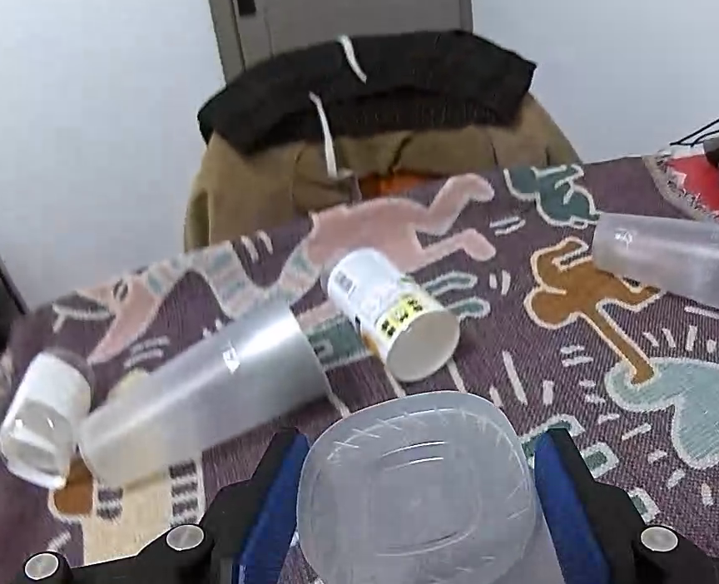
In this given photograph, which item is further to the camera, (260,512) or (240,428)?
(240,428)

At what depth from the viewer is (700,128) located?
2.857 ft

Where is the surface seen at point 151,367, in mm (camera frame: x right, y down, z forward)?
(-195, 68, 448)

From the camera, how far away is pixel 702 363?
344 mm

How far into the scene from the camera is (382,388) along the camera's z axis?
386 millimetres

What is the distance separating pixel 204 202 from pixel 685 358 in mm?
618

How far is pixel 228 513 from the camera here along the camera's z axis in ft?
0.29

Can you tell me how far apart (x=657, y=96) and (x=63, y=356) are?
1.20 meters

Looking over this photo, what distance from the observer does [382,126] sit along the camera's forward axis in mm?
716

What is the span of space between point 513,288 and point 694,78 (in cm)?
80.6

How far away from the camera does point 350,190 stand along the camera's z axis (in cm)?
74.1

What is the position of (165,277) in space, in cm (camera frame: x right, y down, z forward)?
(-20.0, -1.6, 50.2)

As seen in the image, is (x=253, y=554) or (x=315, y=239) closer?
(x=253, y=554)

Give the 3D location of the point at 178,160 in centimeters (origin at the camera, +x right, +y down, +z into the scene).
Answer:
(-63.2, -45.2, 165.7)

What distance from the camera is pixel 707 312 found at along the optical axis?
1.266 ft

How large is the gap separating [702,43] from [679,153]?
0.38m

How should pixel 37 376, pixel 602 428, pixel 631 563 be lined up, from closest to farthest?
pixel 631 563 < pixel 602 428 < pixel 37 376

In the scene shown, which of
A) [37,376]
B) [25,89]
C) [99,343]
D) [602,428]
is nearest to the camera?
[602,428]

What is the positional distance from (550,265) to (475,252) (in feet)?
0.26

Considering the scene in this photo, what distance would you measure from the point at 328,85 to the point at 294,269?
328mm

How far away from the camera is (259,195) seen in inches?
27.20

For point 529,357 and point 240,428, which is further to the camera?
point 529,357

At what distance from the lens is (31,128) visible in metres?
1.40
